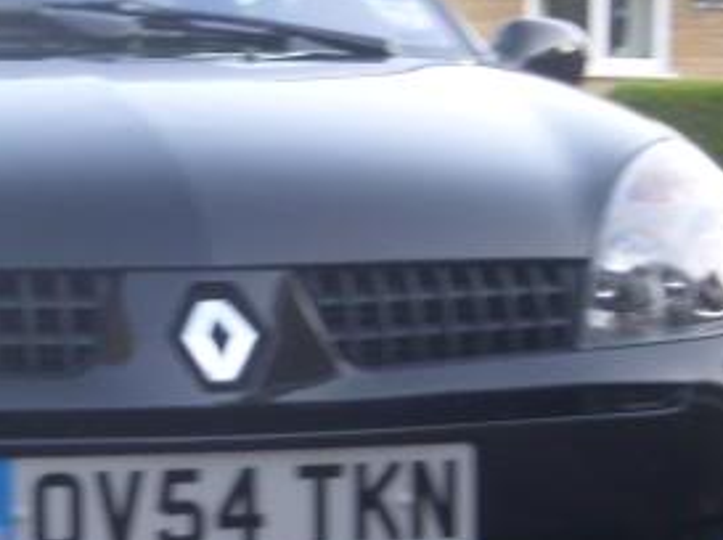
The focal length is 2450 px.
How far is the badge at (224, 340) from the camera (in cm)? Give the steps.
Endpoints: (217, 293), (217, 388)
True span ≈ 9.3 cm
Span in the image = 388 - 293 = 95 px
Depth = focal length · true span / span in the image = 2450 · 9.3 / 95 = 239.8 cm
